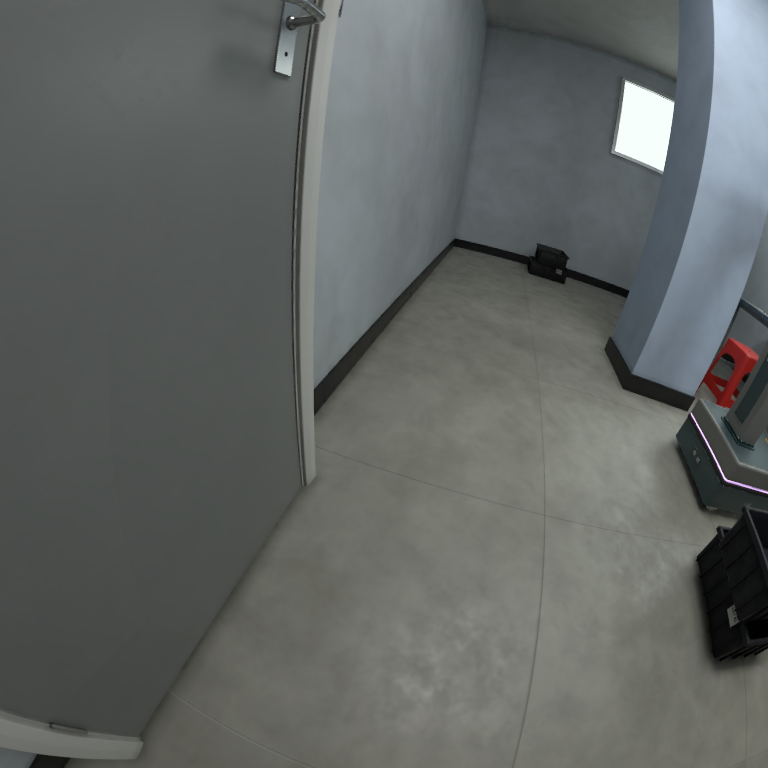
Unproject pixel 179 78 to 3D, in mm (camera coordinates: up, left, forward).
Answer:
(313, 210, 217)

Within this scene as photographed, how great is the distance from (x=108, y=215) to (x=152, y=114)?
0.364 feet

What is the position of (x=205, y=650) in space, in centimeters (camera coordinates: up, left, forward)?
(-55.6, 37.2, 51.5)

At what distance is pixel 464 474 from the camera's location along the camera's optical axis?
3.380ft

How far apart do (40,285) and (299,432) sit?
26.33 inches

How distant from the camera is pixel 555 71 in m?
2.326

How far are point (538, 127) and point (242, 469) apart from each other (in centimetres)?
407.6

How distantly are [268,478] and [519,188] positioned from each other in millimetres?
3834

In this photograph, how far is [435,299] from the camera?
222.8cm

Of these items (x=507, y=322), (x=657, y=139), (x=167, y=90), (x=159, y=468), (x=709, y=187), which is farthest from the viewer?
(x=657, y=139)

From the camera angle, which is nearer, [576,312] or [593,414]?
[593,414]

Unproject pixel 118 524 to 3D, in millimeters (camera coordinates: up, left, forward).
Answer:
(-172, 326, 319)

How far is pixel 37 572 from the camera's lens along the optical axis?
0.195m

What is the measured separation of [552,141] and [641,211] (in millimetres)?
1253

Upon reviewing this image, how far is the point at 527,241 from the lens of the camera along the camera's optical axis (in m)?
3.501

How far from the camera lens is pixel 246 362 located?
534mm

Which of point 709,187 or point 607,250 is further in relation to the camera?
point 607,250

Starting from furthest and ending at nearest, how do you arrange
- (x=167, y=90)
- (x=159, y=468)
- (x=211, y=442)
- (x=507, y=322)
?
1. (x=507, y=322)
2. (x=211, y=442)
3. (x=159, y=468)
4. (x=167, y=90)

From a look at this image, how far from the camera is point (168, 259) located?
319mm

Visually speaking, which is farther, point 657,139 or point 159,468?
point 657,139

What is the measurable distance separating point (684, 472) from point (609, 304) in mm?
2396

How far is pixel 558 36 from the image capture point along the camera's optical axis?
2.034 meters

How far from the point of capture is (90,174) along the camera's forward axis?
188mm
